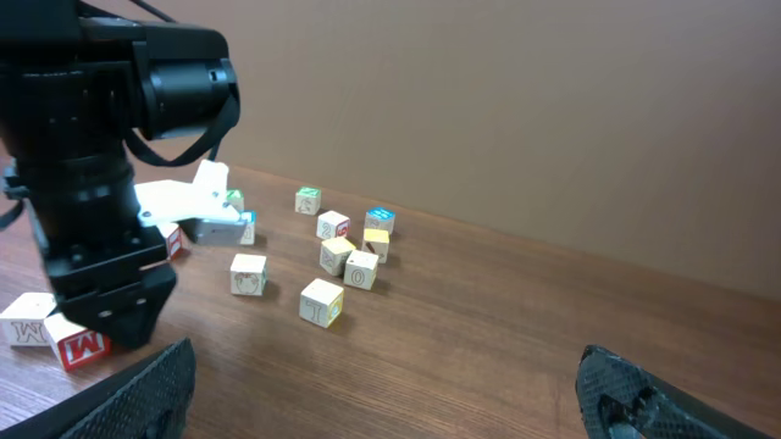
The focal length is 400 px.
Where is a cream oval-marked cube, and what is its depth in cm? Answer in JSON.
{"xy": [361, 261], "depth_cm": 42.3}
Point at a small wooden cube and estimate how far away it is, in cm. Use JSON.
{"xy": [319, 310], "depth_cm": 35.9}
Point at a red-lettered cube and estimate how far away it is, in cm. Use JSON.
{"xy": [79, 345], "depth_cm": 28.5}
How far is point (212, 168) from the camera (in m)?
0.33
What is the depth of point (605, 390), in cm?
8.2
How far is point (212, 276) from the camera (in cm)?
40.8
